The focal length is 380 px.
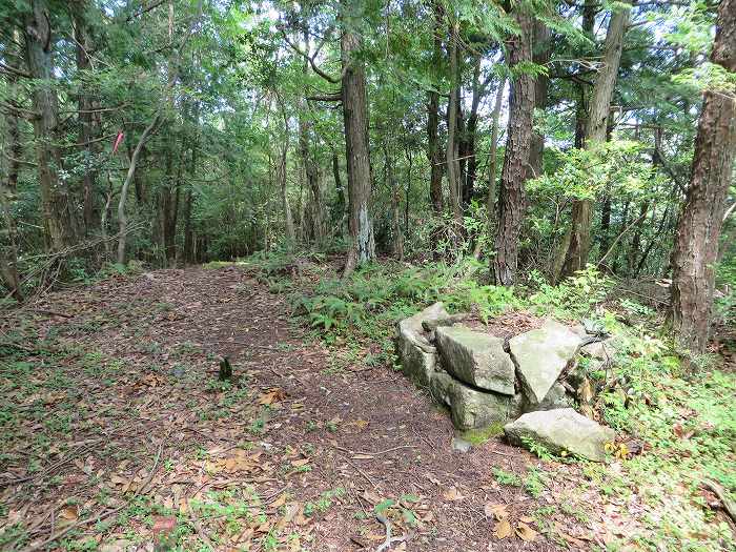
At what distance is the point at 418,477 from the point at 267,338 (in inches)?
125

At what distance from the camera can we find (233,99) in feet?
38.0

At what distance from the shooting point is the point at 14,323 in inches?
217

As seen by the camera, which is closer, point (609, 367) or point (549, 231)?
point (609, 367)

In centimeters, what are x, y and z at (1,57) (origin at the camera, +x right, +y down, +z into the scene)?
(-758, -452, 786)

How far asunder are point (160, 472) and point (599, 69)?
8.35 meters

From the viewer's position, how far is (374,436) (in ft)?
12.2

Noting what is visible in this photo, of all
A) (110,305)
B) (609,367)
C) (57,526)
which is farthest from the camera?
(110,305)

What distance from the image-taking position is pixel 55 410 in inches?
149

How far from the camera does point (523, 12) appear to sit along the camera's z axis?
189 inches

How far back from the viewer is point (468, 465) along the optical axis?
3369 millimetres

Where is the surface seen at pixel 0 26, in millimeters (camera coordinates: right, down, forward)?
(-7104, -4817, 7348)

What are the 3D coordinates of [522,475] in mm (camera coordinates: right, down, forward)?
(1299, 1685, 3205)

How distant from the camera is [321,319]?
5582 millimetres

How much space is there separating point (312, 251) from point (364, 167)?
244cm

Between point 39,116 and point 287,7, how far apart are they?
5.48 meters

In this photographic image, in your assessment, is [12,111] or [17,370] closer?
[17,370]

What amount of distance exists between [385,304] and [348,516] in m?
3.46

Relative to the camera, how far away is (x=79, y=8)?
742cm

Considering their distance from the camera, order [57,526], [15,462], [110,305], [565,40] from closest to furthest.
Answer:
1. [57,526]
2. [15,462]
3. [110,305]
4. [565,40]

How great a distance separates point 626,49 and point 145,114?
11251mm

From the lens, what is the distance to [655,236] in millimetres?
9289

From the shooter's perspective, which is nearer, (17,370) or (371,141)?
(17,370)
